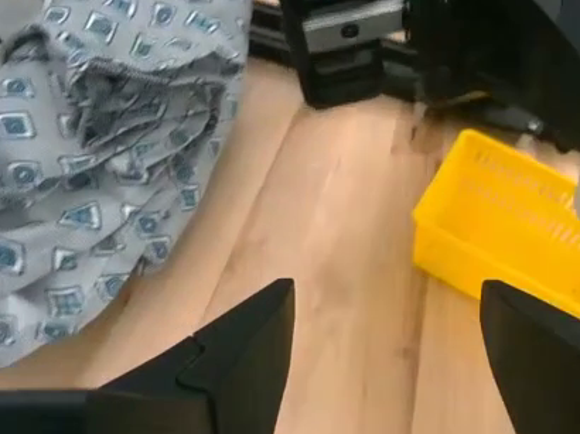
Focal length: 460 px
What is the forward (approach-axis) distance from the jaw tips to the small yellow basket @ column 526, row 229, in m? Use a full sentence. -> In the gripper's forward direction, the gap from the tips to the small yellow basket @ column 526, row 229 measures 0.252 m.
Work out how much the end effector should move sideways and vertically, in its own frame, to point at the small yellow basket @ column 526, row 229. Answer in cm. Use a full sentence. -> The alignment correction needed for the small yellow basket @ column 526, row 229 in the tool frame is 13.1 cm right and 8.4 cm down.
